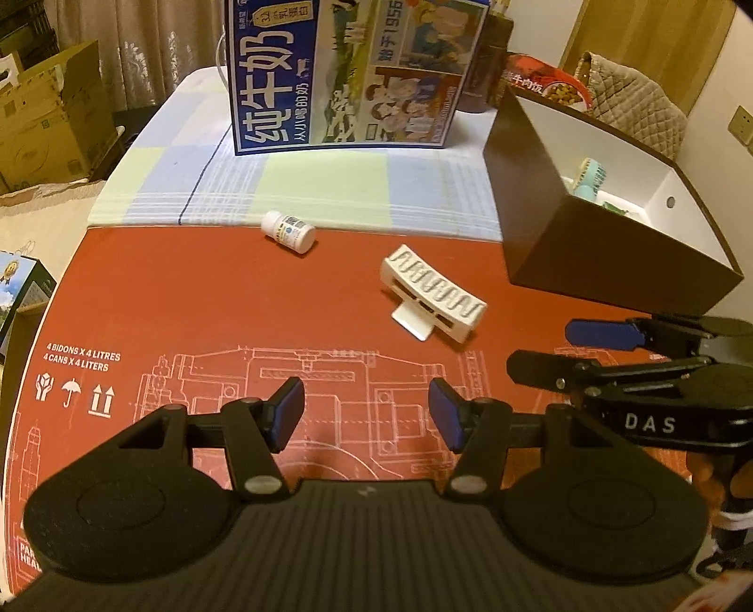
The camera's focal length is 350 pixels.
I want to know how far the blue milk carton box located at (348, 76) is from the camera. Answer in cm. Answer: roughly 32.8 centimetres
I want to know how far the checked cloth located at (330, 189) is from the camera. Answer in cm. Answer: roughly 36.9 centimetres
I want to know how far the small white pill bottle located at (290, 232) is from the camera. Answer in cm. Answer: roughly 30.1 centimetres
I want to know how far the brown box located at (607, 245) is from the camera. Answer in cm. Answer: roughly 26.4 centimetres
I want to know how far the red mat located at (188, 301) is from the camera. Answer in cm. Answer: roughly 27.2 centimetres
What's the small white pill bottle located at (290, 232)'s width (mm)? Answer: roughly 28 millimetres
